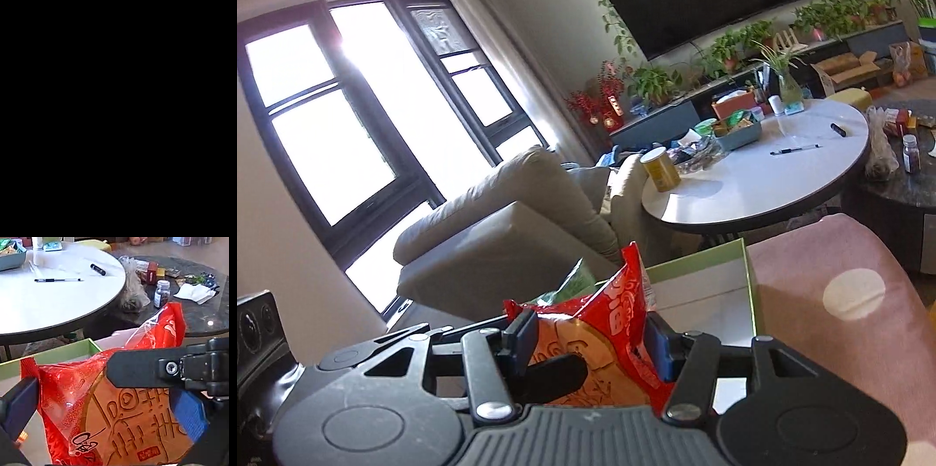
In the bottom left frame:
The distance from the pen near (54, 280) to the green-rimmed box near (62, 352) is 60.5 centimeters.
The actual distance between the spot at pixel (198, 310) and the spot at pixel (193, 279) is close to 22.8 centimeters.
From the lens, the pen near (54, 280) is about 92.2 centimeters away.
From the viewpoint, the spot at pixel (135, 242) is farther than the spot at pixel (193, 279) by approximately 135.4 centimeters.
